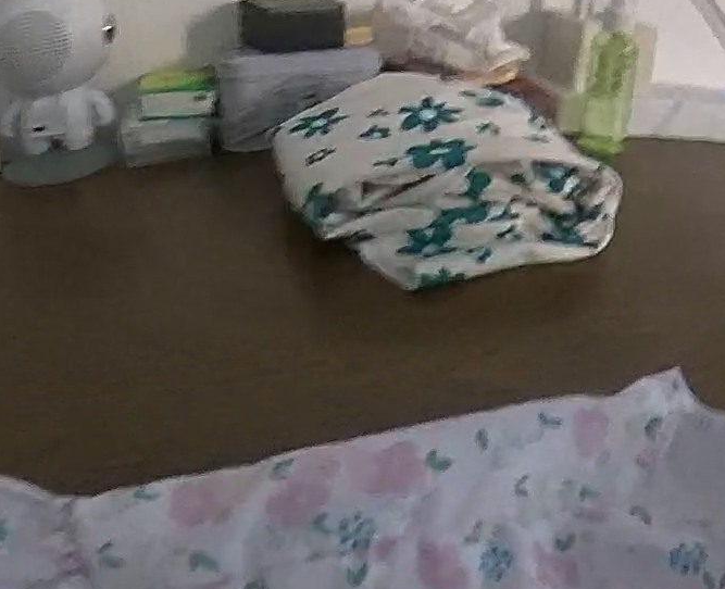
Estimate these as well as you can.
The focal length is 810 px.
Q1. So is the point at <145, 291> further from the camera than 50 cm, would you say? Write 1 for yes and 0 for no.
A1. 0

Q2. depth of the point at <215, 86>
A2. Approximately 52.4 cm.

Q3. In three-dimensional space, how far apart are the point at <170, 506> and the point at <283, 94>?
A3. Looks like 35.5 cm.

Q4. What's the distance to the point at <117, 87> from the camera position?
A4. The camera is 54.7 cm from the point at <117, 87>.

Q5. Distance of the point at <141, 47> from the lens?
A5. Looks like 54.9 cm.

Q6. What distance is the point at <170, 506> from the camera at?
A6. 20.6 cm, roughly.

